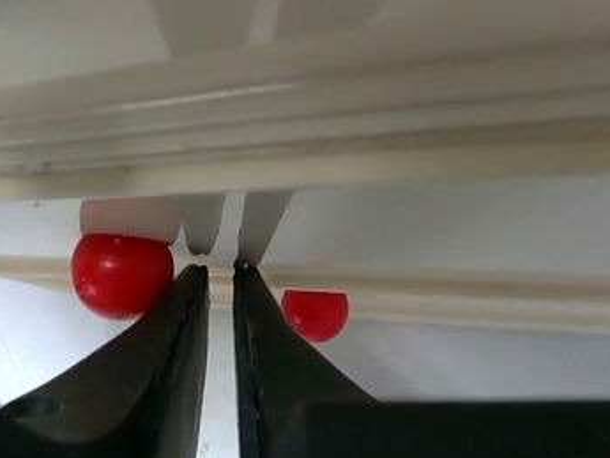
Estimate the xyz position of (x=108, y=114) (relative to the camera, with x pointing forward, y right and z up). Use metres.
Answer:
(0.082, -0.024, 0.014)

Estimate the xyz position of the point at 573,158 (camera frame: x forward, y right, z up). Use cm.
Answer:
(6.4, 2.4, 0.6)

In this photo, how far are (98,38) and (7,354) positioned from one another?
0.274 m

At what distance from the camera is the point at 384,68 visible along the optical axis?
0.068 metres

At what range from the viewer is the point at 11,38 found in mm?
70

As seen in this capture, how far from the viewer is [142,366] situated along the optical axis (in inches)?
3.64

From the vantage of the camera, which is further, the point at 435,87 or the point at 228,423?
the point at 228,423

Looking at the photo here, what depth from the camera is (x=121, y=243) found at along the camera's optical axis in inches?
5.20

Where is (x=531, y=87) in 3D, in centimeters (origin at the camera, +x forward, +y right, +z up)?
(6.3, 2.0, 1.3)

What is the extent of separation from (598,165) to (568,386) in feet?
0.502

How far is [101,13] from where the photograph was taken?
6.4 centimetres

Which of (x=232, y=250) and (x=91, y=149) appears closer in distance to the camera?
(x=91, y=149)

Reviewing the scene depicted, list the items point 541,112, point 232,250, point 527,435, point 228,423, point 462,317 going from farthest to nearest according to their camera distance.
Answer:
point 228,423
point 462,317
point 232,250
point 541,112
point 527,435

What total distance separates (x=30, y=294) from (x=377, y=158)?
0.900ft

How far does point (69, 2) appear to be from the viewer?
63 millimetres

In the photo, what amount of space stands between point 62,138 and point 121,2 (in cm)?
3.0

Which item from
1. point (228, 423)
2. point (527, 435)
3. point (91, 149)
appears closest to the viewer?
point (527, 435)

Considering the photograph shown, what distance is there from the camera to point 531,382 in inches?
8.05

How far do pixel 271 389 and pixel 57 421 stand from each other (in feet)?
0.083

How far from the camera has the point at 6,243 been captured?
0.169 metres

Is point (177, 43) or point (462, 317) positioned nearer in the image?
point (177, 43)

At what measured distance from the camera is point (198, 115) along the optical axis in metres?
0.078

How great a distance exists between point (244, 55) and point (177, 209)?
2.01 inches
